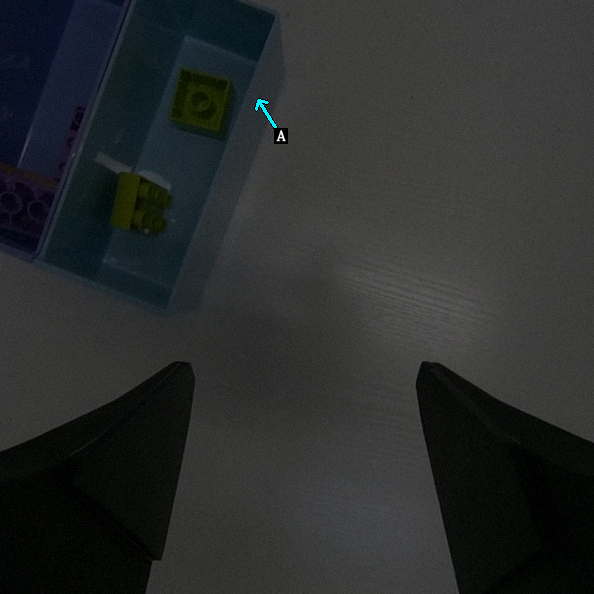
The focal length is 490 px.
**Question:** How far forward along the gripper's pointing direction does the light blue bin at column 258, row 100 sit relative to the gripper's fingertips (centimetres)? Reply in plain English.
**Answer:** Close to 18.4 centimetres.

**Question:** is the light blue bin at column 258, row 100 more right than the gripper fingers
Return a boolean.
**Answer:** false

